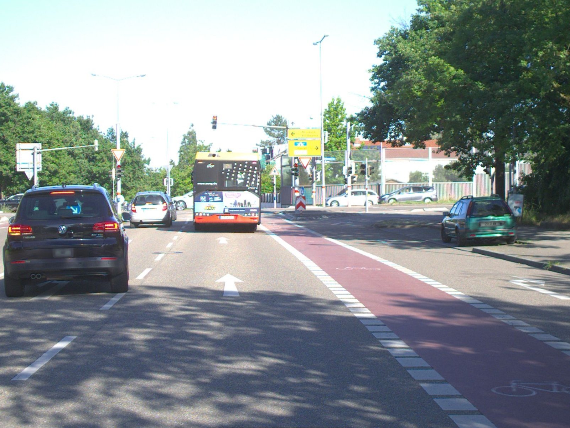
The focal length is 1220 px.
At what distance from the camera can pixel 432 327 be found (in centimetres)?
1418

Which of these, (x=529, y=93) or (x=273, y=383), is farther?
(x=529, y=93)

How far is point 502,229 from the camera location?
34870 millimetres

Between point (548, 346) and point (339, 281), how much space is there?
27.5 feet

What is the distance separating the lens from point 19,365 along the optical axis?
1106 centimetres

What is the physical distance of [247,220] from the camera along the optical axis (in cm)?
4552

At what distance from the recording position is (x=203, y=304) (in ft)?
55.2

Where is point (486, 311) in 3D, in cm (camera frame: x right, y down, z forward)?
(265, 128, 1614)

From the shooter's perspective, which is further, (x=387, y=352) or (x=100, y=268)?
(x=100, y=268)

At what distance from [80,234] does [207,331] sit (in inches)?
175

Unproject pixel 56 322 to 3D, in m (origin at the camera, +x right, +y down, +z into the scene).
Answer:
(-2.76, 1.29, 14.66)

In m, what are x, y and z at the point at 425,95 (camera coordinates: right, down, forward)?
(4.49, -3.79, 39.18)

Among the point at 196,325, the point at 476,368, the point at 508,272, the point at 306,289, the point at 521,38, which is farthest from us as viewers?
the point at 521,38

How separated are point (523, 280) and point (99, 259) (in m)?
8.34

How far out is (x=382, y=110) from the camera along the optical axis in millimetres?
56917

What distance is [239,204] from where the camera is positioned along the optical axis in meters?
45.5

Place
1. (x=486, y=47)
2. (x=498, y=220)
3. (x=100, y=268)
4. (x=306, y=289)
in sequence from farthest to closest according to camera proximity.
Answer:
(x=486, y=47), (x=498, y=220), (x=306, y=289), (x=100, y=268)

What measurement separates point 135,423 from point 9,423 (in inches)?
33.3

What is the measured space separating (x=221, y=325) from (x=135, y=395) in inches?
199

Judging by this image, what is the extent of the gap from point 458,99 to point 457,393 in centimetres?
3268

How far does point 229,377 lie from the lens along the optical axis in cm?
1028

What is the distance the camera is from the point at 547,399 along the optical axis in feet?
31.0
